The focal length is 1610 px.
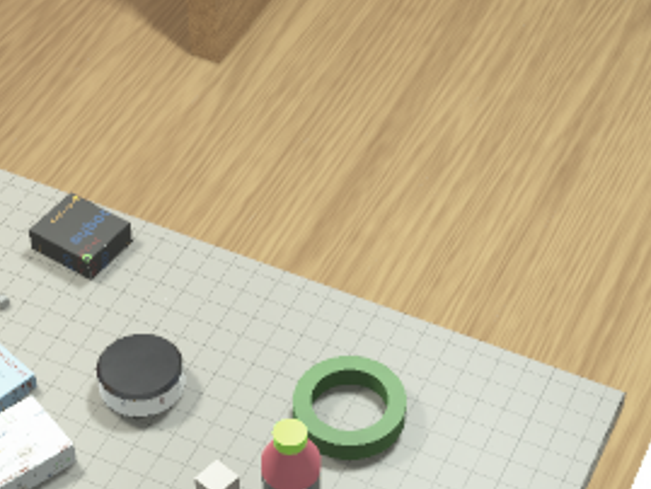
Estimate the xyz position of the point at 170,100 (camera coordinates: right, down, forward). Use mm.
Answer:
(-269, -250, 2839)

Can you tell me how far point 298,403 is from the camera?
156.4cm

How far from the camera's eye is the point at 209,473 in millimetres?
1501

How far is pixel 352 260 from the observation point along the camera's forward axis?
2576mm

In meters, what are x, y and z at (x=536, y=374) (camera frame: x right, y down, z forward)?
(0.213, 0.131, 1.619)

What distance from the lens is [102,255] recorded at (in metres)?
1.706

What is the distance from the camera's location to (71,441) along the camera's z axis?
1.528m

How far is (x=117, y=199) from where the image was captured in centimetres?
267.1

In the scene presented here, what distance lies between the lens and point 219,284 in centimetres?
170.4

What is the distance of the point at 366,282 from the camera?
100.14 inches
